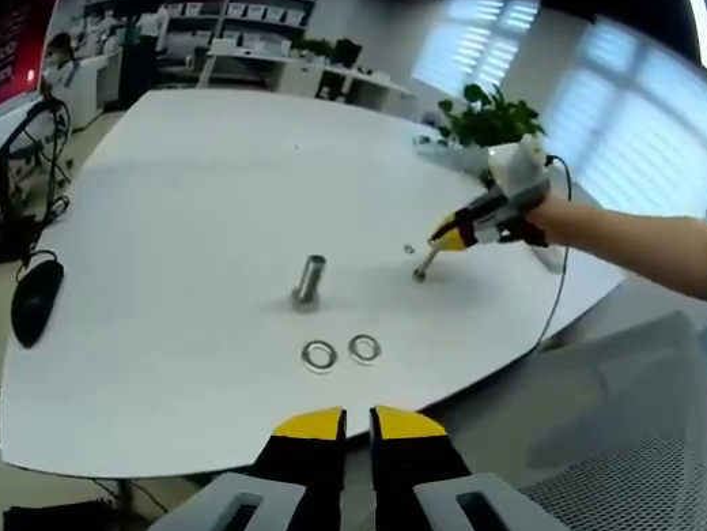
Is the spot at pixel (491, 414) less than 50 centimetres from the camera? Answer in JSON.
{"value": true}
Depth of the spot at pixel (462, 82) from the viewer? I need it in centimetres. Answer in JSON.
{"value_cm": 311.6}
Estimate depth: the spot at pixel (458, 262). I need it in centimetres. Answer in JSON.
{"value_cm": 49.7}
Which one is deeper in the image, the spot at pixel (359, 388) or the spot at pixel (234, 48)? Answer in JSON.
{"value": "spot at pixel (234, 48)"}
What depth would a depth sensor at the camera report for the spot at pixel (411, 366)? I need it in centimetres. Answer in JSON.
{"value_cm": 30.6}
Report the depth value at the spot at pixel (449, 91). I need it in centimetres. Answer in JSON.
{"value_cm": 333.3}
